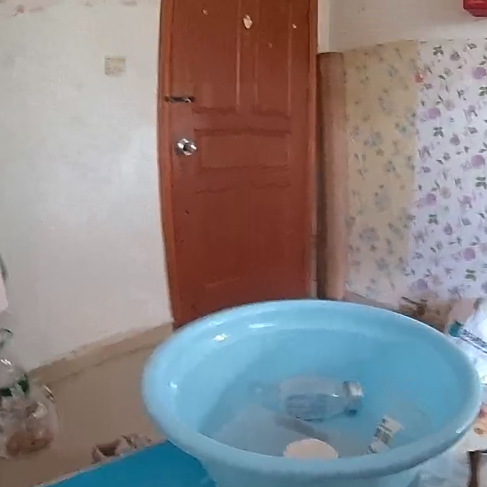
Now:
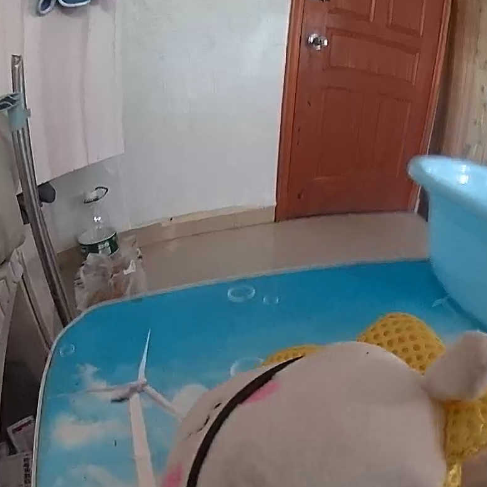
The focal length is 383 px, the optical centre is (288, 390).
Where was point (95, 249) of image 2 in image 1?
[8, 392]
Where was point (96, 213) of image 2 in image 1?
[4, 357]
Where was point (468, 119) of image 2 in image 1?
[347, 190]
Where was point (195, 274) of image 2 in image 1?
[102, 407]
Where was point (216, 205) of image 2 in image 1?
[115, 331]
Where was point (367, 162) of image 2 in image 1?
[255, 258]
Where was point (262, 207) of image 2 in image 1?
[159, 325]
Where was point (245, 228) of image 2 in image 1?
[146, 349]
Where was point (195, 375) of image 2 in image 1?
out of view
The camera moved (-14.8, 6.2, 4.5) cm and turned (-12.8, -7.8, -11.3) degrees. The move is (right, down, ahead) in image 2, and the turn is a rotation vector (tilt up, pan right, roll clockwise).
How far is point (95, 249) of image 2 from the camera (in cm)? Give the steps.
In image 1: (8, 392)
Lens distortion: too large to triangulate
Depth by eye ≈ 121.6 cm
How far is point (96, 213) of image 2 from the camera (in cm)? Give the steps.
In image 1: (4, 357)
Lens distortion: too large to triangulate
Depth by eye ≈ 122.0 cm
